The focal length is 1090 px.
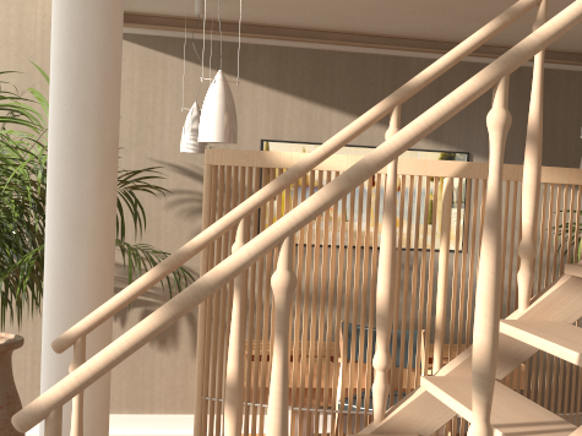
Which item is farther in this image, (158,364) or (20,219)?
(158,364)

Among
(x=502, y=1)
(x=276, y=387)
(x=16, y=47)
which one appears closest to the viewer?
(x=276, y=387)

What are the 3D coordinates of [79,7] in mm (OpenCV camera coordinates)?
(-595, -594, 3190)

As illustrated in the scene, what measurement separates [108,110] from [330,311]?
875 millimetres

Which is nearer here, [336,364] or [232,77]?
[336,364]

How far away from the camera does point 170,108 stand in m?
6.56

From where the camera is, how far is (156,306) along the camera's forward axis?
21.6ft

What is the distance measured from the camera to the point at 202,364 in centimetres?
344

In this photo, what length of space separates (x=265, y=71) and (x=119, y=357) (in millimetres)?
4701

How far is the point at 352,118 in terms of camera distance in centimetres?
670

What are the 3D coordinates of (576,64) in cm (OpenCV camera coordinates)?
(181, -98, 679)

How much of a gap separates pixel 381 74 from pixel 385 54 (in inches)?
4.8

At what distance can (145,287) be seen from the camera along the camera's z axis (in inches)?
118

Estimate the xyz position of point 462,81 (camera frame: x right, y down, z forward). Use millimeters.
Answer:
(1076, -858, 6788)

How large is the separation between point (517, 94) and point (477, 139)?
15.3 inches

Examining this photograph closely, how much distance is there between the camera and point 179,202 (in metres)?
6.58

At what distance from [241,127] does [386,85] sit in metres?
0.93

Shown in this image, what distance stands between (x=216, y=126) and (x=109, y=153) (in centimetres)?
72

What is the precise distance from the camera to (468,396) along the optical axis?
2805 mm

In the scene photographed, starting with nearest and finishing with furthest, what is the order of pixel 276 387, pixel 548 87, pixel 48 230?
pixel 276 387 < pixel 48 230 < pixel 548 87

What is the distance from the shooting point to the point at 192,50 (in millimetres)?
6562

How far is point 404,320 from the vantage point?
10.7 feet

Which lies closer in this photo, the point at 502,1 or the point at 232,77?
the point at 502,1
